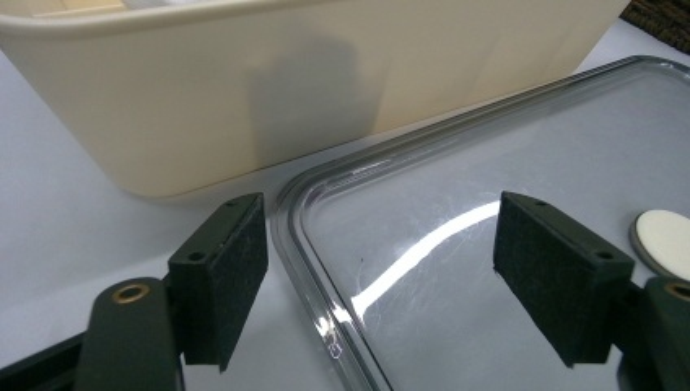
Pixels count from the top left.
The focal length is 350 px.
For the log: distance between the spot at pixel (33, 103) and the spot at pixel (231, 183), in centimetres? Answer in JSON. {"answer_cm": 11.2}
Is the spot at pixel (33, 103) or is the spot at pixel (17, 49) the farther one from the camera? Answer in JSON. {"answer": "spot at pixel (33, 103)"}
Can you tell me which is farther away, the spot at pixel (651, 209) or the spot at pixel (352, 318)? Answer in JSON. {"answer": "spot at pixel (651, 209)"}
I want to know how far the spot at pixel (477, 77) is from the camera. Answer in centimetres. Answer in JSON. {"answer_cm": 17.6}
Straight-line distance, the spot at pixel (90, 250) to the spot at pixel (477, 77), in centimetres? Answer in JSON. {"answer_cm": 18.4}
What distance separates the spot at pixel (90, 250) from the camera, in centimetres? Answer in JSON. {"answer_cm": 12.8}
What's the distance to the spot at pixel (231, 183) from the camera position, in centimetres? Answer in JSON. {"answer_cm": 15.0}
